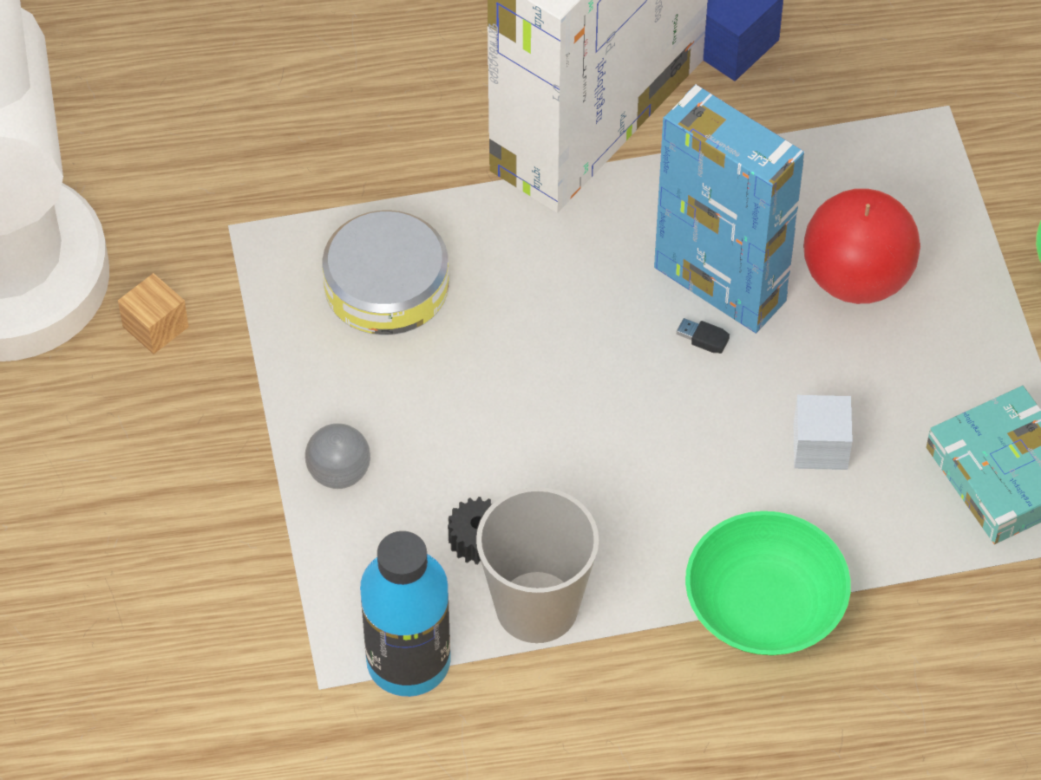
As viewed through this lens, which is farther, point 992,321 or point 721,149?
point 992,321

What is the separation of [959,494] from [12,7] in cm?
68.4

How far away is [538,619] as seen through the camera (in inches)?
78.91

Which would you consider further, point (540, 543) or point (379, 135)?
point (379, 135)

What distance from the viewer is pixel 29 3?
91.76 inches

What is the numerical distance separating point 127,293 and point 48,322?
0.057 m

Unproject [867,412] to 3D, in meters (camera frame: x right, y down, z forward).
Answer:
(0.231, 0.015, 2.138)

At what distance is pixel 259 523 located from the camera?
6.859 ft

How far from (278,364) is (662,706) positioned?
36.0 cm

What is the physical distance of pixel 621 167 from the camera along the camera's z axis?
224.9 cm

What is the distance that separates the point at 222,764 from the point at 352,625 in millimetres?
126

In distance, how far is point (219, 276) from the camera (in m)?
2.198

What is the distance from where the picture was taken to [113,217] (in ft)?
7.302

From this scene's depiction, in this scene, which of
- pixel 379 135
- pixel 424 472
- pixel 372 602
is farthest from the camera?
pixel 379 135

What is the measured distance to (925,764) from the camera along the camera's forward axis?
1.996m

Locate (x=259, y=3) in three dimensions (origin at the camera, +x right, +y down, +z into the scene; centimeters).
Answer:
(-18.9, -28.1, 233.1)

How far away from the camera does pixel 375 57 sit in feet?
7.556
